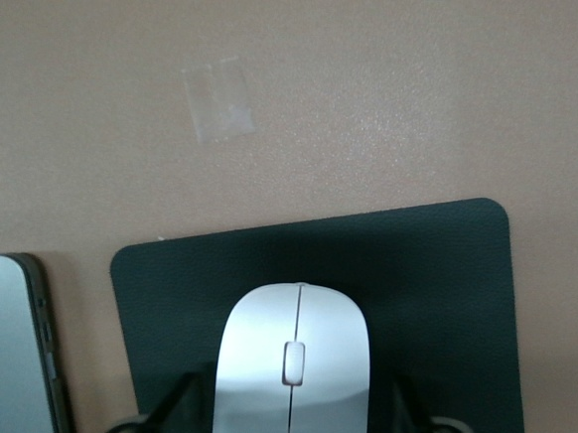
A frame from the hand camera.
Tell me whether the phone sits left of the fingers. Reply YES or NO.

YES

What distance separates the phone from the camera in inches? Round it.

6

Please report the distance between the fingertips and the mouse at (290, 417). Answer in inches. Round it.

1

